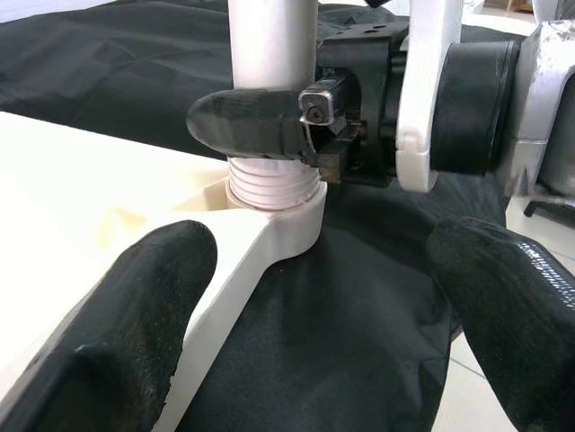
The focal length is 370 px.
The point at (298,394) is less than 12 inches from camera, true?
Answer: Yes.
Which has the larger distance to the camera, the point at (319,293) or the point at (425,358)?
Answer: The point at (319,293).
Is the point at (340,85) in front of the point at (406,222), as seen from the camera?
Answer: Yes.
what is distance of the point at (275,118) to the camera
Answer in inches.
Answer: Approximately 4.9 inches.
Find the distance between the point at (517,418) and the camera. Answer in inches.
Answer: Approximately 2.6 inches.
